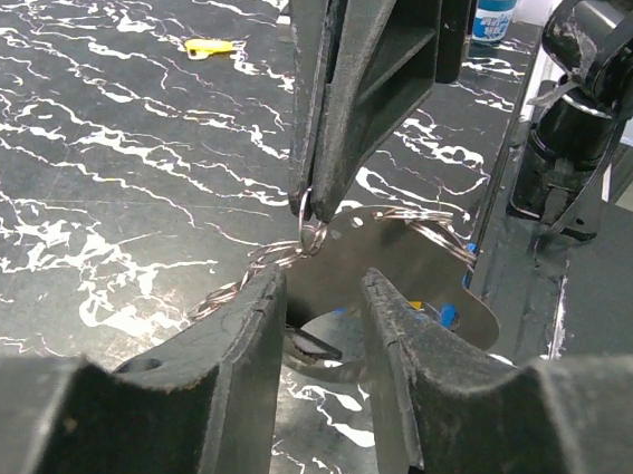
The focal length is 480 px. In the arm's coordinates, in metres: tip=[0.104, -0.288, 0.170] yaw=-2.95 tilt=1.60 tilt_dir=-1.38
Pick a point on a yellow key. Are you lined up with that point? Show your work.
Yellow key: pixel (201, 48)
Going straight down, the gripper lands at: (303, 436)
Offset right in the picture ≈ -0.122 m
Offset up in the picture ≈ 0.381 m
Picture right, in the arm's axes = (cos(yaw), sin(yaw)) = (cos(-2.95), sin(-2.95)) = (-0.982, -0.190)
Picture up, in the arm's axes = (-sin(yaw), cos(yaw)) = (0.190, -0.982)
Move = offset right * picture right + offset up * picture up = -0.122 * (-0.982, -0.190) + 0.381 * (0.190, -0.982) = (0.192, -0.351) m
Target = tip + move = (0.104, -0.288) + (0.192, -0.351) = (0.296, -0.639) m
Length of the move = sqrt(0.192^2 + (-0.351)^2) = 0.400 m
Lined up (within 0.02 m)? 0.400 >= 0.02, so no
